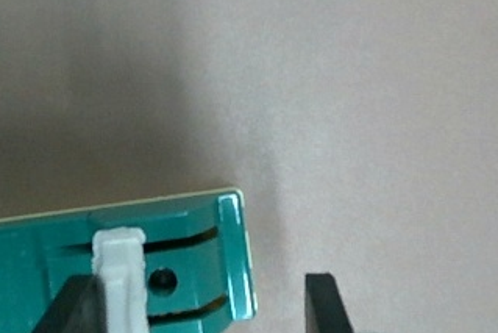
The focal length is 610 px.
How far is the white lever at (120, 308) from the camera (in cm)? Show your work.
Actual span ≈ 1.0 cm
Opposite edges: (104, 310), (146, 307)
Span in pixels = √((146 − 104)² + (310 − 307)²) = 42 px
Distance = focal length × actual span ÷ span in pixels = 610 × 1.0 ÷ 42 = 14.5 cm
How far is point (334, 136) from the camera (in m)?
0.238
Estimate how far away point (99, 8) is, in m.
0.232
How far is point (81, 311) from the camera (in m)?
0.143
